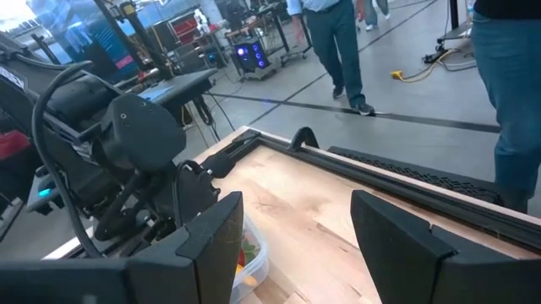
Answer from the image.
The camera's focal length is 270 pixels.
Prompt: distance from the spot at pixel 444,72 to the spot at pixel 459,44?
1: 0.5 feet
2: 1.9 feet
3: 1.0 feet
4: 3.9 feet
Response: 2

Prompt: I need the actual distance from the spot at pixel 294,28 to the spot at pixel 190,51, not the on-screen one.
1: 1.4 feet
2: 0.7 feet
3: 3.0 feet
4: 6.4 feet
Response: 4

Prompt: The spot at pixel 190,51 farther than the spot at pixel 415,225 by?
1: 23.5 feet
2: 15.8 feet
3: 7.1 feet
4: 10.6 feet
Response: 2

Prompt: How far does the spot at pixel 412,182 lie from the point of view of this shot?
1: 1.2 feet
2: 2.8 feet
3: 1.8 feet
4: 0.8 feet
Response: 1

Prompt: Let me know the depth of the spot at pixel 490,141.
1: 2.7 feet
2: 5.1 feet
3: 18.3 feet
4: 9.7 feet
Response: 2

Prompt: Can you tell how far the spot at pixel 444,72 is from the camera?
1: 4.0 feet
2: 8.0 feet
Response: 2

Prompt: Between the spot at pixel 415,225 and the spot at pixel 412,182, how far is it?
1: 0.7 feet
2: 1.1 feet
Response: 2

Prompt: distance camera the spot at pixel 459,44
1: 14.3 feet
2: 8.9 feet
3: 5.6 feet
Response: 2

